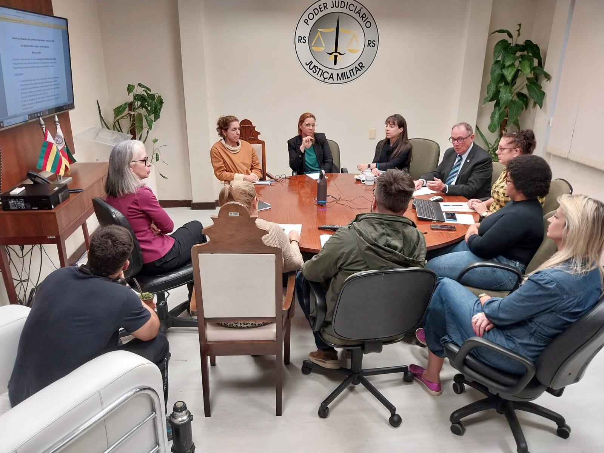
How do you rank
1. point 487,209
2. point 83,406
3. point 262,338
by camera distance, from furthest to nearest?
point 487,209, point 262,338, point 83,406

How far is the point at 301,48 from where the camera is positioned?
5.01m

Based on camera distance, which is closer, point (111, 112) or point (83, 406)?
point (83, 406)

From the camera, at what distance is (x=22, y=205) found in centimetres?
256

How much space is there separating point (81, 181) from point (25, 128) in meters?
0.50

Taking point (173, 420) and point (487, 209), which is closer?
point (173, 420)

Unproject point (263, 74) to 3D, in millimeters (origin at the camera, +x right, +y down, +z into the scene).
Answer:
(-450, -1761, 5074)

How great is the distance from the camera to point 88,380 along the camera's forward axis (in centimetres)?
140

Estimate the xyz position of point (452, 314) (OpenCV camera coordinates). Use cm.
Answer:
(72, 42, 208)

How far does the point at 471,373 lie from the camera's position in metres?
1.93

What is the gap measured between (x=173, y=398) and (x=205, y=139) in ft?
11.0

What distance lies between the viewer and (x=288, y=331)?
245 cm

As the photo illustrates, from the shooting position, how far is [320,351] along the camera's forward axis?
2.54 metres

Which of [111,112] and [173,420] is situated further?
[111,112]

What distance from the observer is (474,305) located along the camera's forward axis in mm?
2020

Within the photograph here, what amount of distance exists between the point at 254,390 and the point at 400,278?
1081mm

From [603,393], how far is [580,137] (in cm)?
272

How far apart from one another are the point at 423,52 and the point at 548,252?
3.58 metres

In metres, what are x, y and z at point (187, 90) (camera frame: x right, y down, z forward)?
(-1.27, -1.52, 4.86)

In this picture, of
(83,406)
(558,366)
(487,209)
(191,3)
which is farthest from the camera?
(191,3)

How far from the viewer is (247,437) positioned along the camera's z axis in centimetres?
208

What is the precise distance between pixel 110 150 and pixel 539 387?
416cm

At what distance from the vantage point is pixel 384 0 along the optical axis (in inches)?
193
